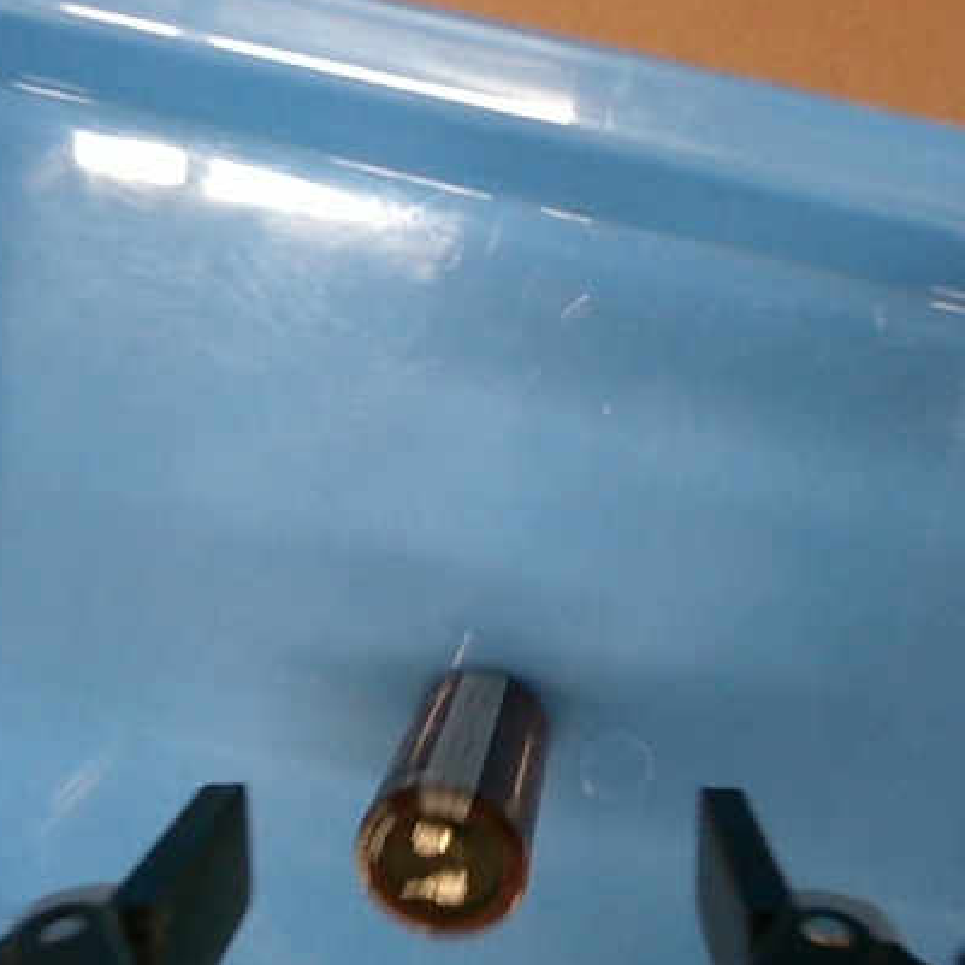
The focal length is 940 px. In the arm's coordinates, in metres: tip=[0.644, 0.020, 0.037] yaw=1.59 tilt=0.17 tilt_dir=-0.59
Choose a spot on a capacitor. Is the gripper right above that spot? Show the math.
Capacitor: at (443, 841)
Spot straight below the gripper: (471, 853)
Gap right in the image ≈ -0.003 m
Gap up in the image ≈ 0.009 m
Image right, in the arm's axes = (cos(yaw), sin(yaw)) = (cos(1.59), sin(1.59)) = (-0.019, 1.000)
Image up, in the arm's axes = (-sin(yaw), cos(yaw)) = (-1.000, -0.019)
Move = gap right · image right + gap up · image up = -0.003 · (-0.019, 1.000) + 0.009 · (-1.000, -0.019) = (-0.009, -0.003) m
Goal = tip + move = (0.644, 0.020) + (-0.009, -0.003) = (0.635, 0.017) m
Distance to move = √((-0.009)² + (-0.003)²) = 0.009 m
Lined up (within 0.02 m)? 0.009 < 0.02, so yes
